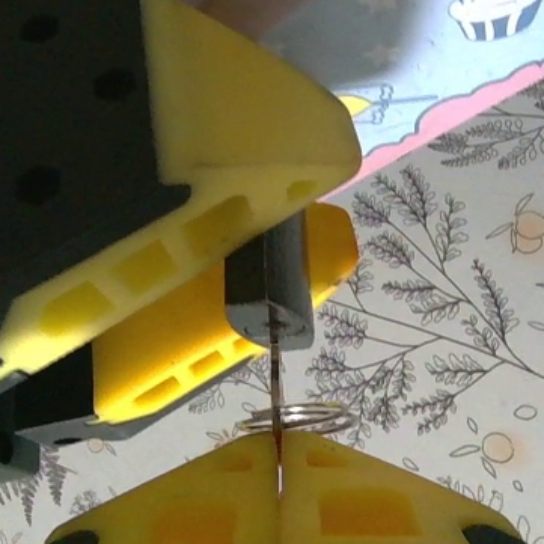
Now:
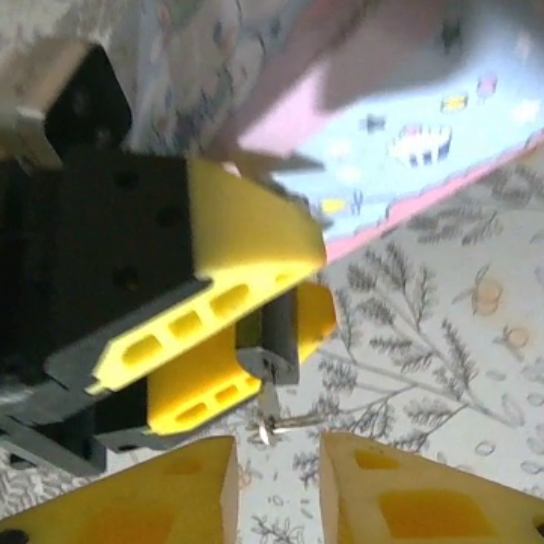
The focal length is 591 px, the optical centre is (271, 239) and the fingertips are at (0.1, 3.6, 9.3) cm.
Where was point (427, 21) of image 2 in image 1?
out of view
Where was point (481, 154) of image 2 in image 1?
out of view
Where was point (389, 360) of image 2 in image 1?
[407, 308]
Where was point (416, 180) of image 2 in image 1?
[475, 66]
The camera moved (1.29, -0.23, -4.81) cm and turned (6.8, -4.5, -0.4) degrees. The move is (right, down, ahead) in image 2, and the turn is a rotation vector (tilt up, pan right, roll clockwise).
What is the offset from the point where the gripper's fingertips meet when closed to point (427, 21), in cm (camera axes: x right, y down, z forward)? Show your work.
Match in image 1: out of view, so can't triangulate
Estimated depth ≈ 12.5 cm
Right of the camera = (x - centre x) · depth / focal length = (427 - 271) · 12.5 / 591 = 3.3 cm
Down from the camera = (y - centre y) · depth / focal length = (21 - 239) · 12.5 / 591 = -4.6 cm
From the fingertips = (right, down, depth) - fingertips = (3.3, -4.6, 12.5) - (0.1, 3.6, 9.3) = (3.2, -8.2, 3.2) cm
Would the fingertips close on that exact spot? no
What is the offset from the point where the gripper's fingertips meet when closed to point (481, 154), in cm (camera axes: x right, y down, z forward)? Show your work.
Match in image 1: out of view, so can't triangulate
Estimated depth ≈ 15.9 cm
Right of the camera = (x - centre x) · depth / focal length = (481 - 271) · 15.9 / 591 = 5.6 cm
Down from the camera = (y - centre y) · depth / focal length = (154 - 239) · 15.9 / 591 = -2.3 cm
From the fingertips = (right, down, depth) - fingertips = (5.6, -2.3, 15.9) - (0.1, 3.6, 9.3) = (5.5, -5.9, 6.6) cm
Would the fingertips close on that exact spot? no
